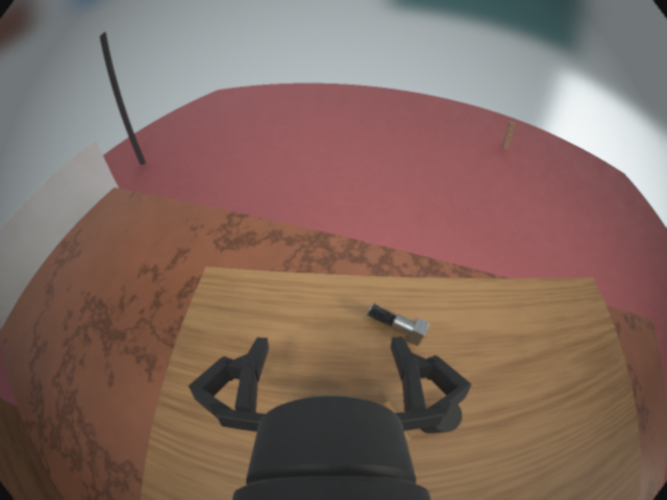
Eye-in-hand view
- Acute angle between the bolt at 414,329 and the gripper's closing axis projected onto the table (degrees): 32°
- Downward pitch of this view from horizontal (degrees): 48°
